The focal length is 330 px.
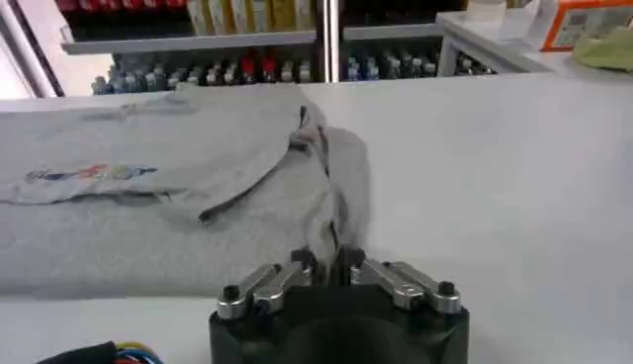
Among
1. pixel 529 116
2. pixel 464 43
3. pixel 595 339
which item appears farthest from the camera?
pixel 464 43

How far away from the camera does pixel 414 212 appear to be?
10.57 inches

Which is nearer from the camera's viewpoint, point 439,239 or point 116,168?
point 439,239

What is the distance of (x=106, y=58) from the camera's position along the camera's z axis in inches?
69.55

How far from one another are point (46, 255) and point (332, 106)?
343 mm

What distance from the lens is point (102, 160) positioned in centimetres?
35.2

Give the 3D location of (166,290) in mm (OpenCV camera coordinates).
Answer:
(-101, 67, 214)

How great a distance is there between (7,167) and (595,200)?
570 mm

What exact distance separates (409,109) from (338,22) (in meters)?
0.776

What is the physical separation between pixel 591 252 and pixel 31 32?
1497 mm

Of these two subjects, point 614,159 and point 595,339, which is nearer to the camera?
point 595,339

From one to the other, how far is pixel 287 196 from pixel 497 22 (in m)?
0.888

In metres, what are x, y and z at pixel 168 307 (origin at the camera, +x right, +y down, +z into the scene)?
(-0.096, 0.075, 0.205)

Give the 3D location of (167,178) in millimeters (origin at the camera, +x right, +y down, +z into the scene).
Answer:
(-145, -9, 309)

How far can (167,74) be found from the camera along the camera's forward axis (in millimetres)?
1292

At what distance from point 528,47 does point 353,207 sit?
639mm

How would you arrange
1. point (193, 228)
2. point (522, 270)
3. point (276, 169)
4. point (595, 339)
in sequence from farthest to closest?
point (276, 169)
point (193, 228)
point (522, 270)
point (595, 339)

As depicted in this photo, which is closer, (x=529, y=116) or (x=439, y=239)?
(x=439, y=239)

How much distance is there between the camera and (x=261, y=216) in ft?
0.854

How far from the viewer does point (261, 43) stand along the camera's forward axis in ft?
3.789

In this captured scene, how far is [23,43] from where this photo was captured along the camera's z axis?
171.2 centimetres

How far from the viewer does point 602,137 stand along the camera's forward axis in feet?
1.172

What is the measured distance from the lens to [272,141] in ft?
1.160
